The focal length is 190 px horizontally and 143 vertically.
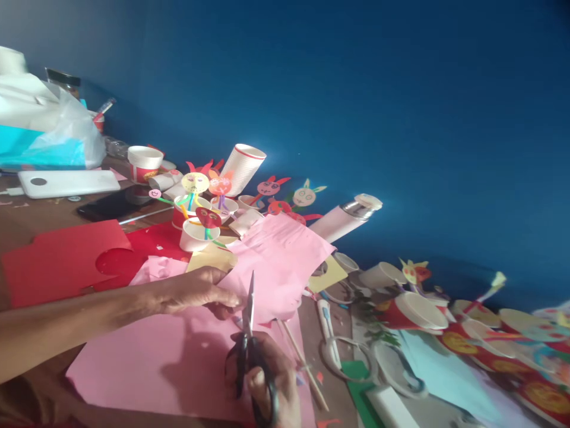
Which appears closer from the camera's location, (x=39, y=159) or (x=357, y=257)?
(x=39, y=159)

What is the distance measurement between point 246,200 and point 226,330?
1.188ft

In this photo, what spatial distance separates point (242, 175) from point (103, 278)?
1.169 feet

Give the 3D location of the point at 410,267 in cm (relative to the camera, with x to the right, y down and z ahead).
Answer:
(28.4, 16.8, 54.3)

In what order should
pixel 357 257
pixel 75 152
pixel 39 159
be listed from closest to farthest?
pixel 39 159, pixel 75 152, pixel 357 257

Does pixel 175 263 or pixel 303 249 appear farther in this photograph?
pixel 303 249

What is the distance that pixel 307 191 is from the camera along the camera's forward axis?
1.525 ft

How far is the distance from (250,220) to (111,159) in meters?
0.48

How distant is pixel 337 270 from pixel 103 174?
0.60 m

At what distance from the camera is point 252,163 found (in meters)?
0.40

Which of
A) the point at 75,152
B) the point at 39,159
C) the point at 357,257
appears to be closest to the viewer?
the point at 39,159

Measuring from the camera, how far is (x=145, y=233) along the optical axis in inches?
12.08

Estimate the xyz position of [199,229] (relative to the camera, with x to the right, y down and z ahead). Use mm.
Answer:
(-174, 43, 354)

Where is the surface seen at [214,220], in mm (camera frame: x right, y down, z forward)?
(-114, 15, 284)

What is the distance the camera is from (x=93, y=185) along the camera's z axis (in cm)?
29.3

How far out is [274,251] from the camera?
351 mm

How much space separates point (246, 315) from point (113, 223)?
0.30m

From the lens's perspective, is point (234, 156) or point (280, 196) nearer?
point (234, 156)

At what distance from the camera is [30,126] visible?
260 mm

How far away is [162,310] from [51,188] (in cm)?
35.5

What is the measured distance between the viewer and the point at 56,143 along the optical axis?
247 mm

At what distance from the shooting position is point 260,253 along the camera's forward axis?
1.105 feet

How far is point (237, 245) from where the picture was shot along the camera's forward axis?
0.32 metres
